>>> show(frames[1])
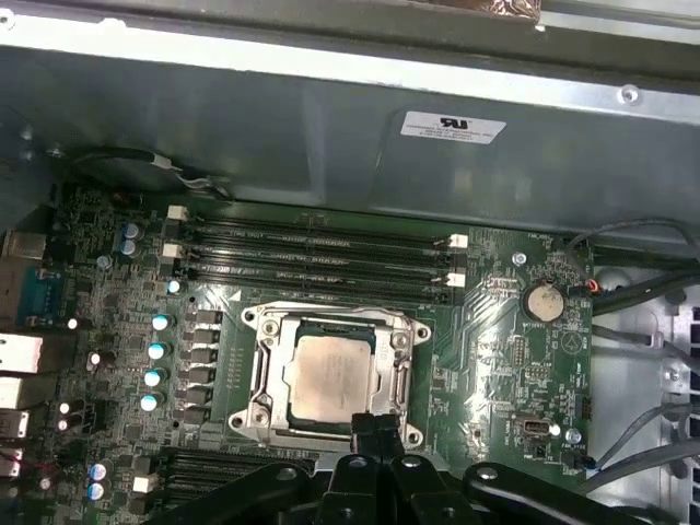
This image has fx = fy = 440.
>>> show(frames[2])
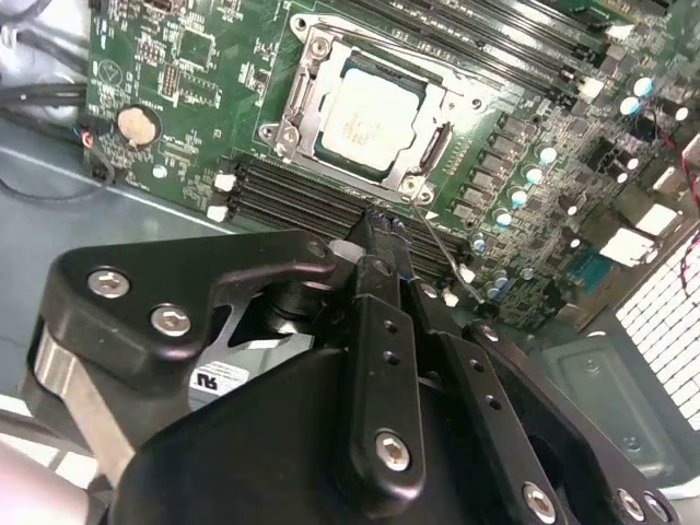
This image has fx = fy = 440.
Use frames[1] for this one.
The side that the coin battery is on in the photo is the right.
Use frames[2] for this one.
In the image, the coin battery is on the left.
